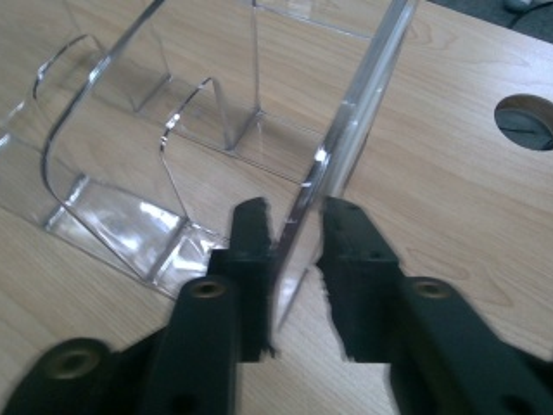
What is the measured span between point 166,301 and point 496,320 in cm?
18.3

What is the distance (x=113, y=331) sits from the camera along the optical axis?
0.20m

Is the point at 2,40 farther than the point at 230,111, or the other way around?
the point at 2,40

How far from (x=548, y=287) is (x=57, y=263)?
28.6cm

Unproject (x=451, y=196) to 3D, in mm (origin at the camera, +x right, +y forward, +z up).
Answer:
(111, 242, 7)

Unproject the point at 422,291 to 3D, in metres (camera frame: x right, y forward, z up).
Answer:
(0.027, 0.071, -0.016)

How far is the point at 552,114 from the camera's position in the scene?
0.914 feet

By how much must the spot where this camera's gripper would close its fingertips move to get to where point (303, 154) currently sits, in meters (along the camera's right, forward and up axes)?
(0.013, 0.143, 0.042)

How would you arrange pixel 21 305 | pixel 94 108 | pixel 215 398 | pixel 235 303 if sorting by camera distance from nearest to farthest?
1. pixel 215 398
2. pixel 235 303
3. pixel 21 305
4. pixel 94 108

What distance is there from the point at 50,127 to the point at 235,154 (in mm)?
140

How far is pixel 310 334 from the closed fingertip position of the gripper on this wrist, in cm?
11.2

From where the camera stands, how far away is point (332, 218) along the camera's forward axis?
0.10 metres

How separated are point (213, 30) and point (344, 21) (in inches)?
4.33

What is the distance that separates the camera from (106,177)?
248mm

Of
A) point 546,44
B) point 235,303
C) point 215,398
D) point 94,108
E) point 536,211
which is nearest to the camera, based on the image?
point 215,398

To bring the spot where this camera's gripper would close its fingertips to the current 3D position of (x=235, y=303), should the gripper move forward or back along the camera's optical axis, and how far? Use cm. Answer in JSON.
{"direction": "back", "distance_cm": 4.4}

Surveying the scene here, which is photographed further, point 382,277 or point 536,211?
point 536,211

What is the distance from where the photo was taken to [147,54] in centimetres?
29.7

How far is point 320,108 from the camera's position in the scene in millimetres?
274

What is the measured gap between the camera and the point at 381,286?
76 mm

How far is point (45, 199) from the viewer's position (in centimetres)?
24.1

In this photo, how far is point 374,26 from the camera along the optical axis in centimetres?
31.2

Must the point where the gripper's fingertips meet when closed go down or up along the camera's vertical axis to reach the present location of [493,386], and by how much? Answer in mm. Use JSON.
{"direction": "down", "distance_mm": 17}

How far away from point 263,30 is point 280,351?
0.821ft

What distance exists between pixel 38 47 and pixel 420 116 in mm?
312

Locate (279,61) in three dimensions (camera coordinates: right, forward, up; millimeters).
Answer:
(2, 294, 115)

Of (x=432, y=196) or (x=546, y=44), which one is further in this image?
(x=546, y=44)
